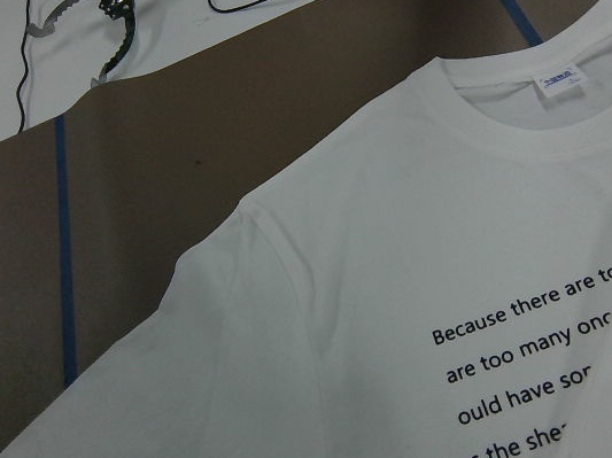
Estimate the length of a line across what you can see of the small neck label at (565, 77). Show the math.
Physical size ≈ 3.1 cm
Endpoints: (539, 87), (582, 72)
Apparent size = √((582 - 539)² + (87 - 72)²) = 46 px
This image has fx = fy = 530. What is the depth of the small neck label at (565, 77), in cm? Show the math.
Distance = focal length × physical size / apparent size = 530 × 3.1 / 46 = 35.7 cm
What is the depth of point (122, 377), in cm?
35.8
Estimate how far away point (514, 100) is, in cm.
38.1
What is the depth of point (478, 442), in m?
0.289
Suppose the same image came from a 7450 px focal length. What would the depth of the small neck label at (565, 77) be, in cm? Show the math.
Distance = focal length × physical size / apparent size = 7450 × 3.1 / 46 = 502.1 cm
